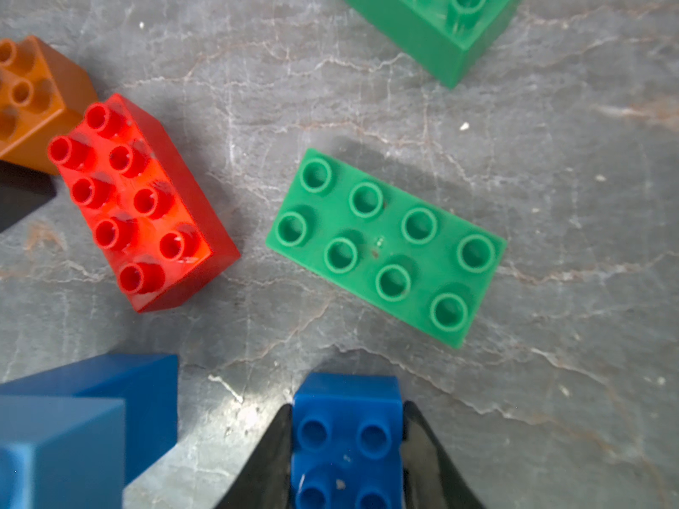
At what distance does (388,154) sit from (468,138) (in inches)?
1.11

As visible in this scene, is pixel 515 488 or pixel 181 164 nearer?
pixel 515 488

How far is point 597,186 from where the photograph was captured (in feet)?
0.301

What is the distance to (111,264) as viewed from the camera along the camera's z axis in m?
0.096

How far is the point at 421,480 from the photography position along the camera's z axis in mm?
69

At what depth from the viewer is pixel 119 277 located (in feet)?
0.296

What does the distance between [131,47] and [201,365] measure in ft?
0.413

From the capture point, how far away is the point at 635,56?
0.092 metres

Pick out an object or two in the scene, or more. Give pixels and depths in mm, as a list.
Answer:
- blue brick (346,444): 79 mm

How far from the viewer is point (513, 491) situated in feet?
0.297

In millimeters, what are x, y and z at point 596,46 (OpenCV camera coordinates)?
(88, -66, 94)

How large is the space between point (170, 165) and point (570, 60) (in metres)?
0.143

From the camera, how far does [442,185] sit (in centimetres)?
9.9

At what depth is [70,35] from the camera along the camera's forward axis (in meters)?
0.127

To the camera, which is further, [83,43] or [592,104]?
[83,43]

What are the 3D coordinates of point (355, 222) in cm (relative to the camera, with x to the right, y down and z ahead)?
(0.5, -0.9, 8.3)

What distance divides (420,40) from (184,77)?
9.3 centimetres
